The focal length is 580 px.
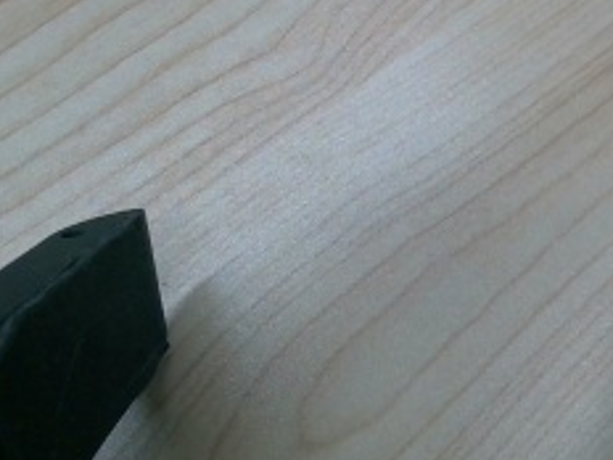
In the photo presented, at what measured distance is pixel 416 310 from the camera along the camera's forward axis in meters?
0.100

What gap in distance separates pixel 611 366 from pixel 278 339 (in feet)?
0.190

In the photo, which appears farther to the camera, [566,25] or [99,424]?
[566,25]

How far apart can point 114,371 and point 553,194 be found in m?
0.080

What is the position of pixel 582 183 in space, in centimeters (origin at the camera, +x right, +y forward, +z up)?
(5.3, 10.4, 0.9)

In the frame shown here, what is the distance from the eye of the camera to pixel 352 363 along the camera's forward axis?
98mm

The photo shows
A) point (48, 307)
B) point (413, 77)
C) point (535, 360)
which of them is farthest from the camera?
point (413, 77)

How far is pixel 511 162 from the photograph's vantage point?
0.108m

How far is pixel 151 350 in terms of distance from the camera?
0.091 metres

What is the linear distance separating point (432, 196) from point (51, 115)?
79mm

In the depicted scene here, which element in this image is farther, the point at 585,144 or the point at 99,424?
the point at 585,144

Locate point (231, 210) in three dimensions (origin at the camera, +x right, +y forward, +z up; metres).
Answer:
(-0.014, 0.113, 0.004)

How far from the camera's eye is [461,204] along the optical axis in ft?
0.348

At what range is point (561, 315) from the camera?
0.312 ft

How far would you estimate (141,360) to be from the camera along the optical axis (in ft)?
0.279

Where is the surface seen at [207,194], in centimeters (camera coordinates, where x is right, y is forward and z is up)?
(-1.8, 11.5, 0.7)

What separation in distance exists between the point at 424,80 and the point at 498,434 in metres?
0.071

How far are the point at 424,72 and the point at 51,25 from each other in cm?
8.1

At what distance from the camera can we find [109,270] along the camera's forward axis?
0.078 meters

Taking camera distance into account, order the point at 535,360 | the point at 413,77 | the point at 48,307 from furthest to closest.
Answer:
the point at 413,77
the point at 535,360
the point at 48,307

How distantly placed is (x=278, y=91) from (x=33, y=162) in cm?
5.0

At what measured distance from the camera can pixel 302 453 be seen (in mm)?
94

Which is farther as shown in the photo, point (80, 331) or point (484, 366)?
point (484, 366)
